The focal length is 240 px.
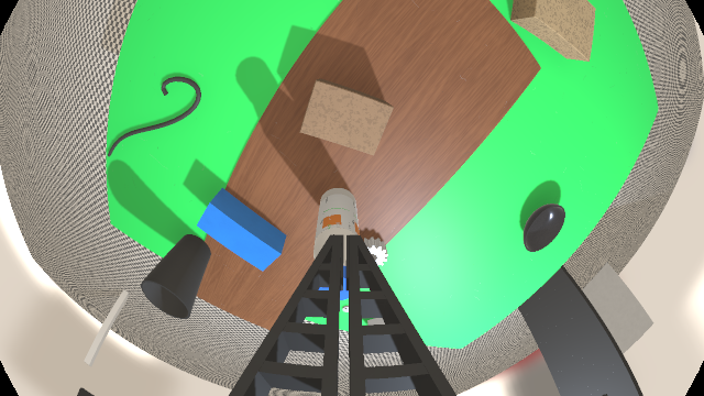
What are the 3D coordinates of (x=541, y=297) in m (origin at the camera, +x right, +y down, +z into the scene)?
(0.987, 0.518, 0.906)

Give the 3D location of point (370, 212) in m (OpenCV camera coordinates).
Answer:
(0.022, 0.018, 0.298)

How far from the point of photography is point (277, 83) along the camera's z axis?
218 mm

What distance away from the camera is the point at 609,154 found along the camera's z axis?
0.865 feet

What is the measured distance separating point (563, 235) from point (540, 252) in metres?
0.066

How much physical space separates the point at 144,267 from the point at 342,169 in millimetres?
1919

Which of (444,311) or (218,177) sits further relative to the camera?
(444,311)

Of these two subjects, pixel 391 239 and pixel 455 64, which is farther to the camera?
pixel 391 239

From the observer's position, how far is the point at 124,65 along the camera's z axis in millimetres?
177

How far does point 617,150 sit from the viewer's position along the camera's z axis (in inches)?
10.18

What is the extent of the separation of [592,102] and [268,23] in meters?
0.461

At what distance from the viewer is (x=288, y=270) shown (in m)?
0.344

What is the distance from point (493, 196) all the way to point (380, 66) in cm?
22.7

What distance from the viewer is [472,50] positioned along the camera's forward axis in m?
0.202

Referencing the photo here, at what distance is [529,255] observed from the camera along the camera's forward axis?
36.8 centimetres

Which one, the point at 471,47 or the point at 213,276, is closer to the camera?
the point at 471,47

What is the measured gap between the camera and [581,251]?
4.634 feet
